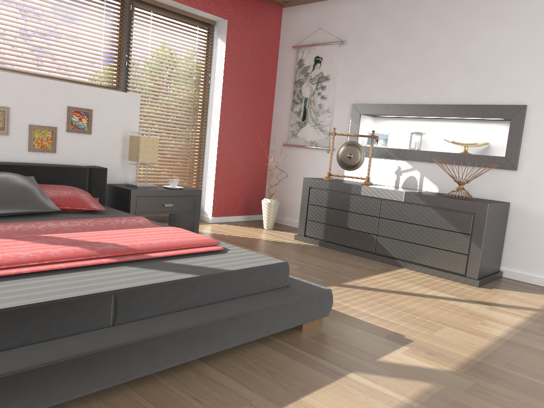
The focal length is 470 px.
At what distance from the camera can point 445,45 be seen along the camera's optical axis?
4097 millimetres

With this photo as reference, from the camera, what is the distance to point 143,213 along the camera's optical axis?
12.4ft

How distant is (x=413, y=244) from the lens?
3734 millimetres

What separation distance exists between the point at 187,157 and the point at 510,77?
3.07 m

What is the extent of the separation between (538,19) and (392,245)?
205 cm

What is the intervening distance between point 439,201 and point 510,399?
79.2 inches

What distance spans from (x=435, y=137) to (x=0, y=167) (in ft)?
11.9

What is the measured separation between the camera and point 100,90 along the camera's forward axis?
12.6ft

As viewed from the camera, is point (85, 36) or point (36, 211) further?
point (85, 36)

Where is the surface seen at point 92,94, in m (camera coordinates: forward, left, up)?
(3.80, 1.44, 0.88)

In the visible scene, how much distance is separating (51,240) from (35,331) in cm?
69

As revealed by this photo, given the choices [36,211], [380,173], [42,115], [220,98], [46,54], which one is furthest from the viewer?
[220,98]

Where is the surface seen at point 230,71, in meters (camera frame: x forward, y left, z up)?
(4.93, 0.44, 1.39)

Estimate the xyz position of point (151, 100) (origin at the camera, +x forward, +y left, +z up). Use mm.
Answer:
(4516, 1153, 996)

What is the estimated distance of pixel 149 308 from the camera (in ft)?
5.65

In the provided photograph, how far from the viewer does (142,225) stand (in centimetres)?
271

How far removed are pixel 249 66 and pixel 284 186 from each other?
1377 mm

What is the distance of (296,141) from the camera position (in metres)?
5.23

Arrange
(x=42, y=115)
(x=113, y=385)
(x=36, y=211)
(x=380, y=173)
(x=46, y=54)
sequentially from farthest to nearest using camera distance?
(x=380, y=173) → (x=46, y=54) → (x=42, y=115) → (x=36, y=211) → (x=113, y=385)

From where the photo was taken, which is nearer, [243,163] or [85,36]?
[85,36]

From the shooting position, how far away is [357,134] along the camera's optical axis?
15.4 ft

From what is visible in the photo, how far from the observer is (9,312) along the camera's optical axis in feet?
4.50

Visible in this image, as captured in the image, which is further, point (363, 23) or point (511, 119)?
point (363, 23)
